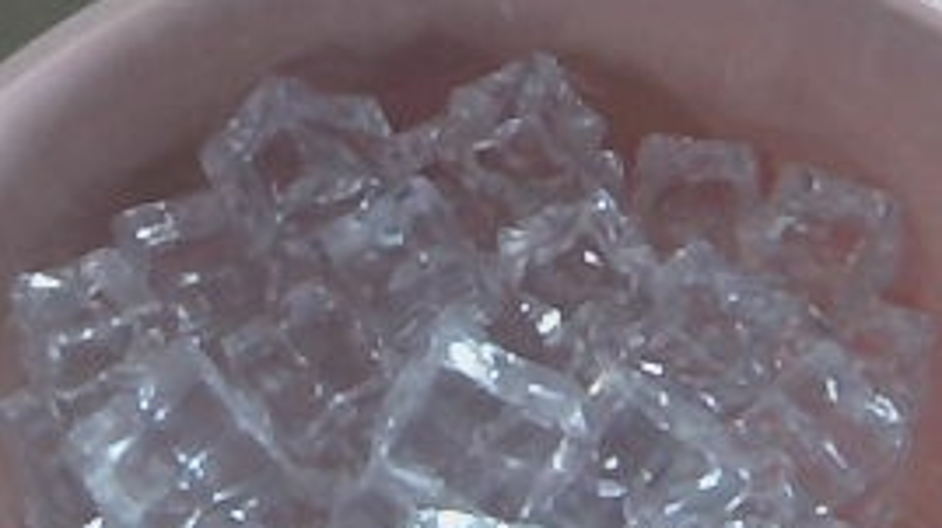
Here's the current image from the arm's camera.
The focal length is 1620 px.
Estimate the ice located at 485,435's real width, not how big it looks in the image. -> It's about 0.029 m across.
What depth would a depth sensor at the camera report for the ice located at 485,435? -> I'd say 0.240 m.
